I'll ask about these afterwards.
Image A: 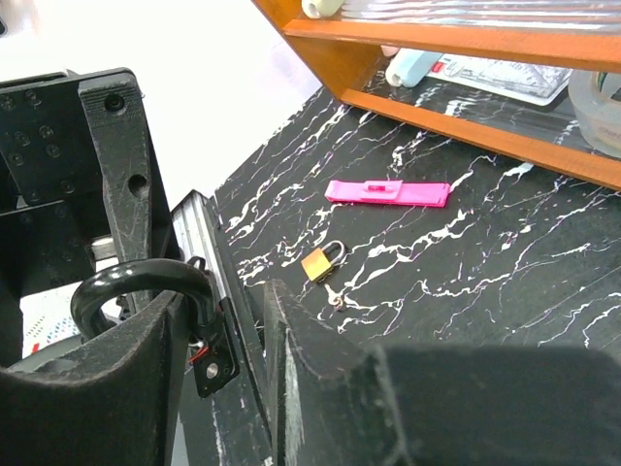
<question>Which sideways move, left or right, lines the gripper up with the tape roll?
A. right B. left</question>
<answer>A</answer>
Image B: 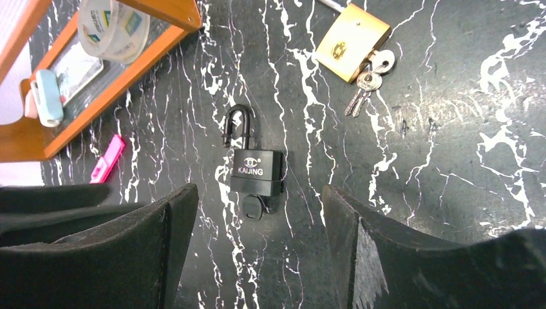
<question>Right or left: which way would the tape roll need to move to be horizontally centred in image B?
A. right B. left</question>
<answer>A</answer>
